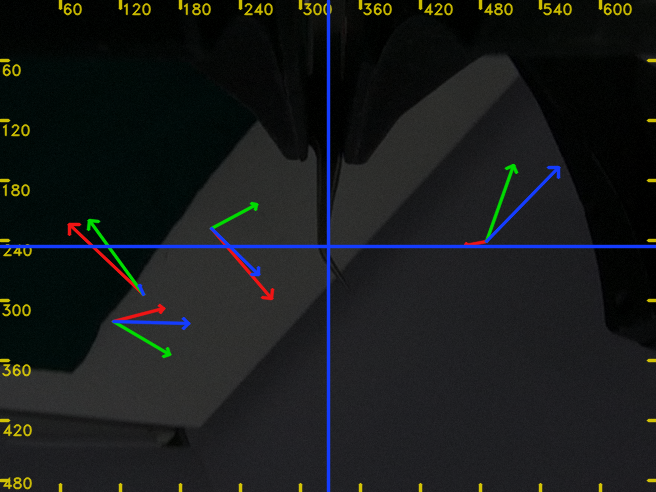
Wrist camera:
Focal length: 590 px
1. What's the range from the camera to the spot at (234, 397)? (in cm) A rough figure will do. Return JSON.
{"value_cm": 68}
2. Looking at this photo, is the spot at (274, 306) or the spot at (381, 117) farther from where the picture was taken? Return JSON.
{"value": "spot at (274, 306)"}
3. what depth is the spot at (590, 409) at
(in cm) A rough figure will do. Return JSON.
{"value_cm": 47}
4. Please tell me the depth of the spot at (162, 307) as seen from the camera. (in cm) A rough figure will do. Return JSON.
{"value_cm": 51}
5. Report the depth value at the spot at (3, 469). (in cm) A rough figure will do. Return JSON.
{"value_cm": 51}
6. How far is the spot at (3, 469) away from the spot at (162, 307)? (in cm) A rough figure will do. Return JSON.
{"value_cm": 20}
